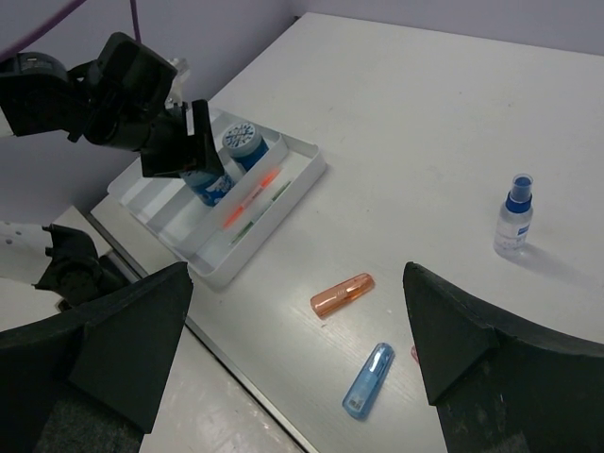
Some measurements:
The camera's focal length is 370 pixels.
Q: How far away from the viewer does the orange marker near [342, 293] sit (m)? Tell me briefly.
A: From the viewpoint of this photo, the orange marker near [342, 293] is 0.471 m away.
Q: How far away from the viewer does the blue marker near [368, 380] sit (m)? Tell me briefly.
A: From the viewpoint of this photo, the blue marker near [368, 380] is 0.403 m away.
Q: How far away from the viewer does the blue-capped bottle sit (m)? Tell me briefly.
A: From the viewpoint of this photo, the blue-capped bottle is 0.379 m away.
